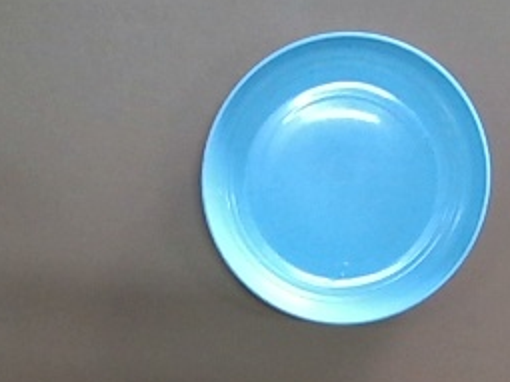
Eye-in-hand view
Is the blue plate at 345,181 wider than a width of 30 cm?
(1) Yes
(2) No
(2) No
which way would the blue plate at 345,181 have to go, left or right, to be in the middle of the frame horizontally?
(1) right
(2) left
(2) left
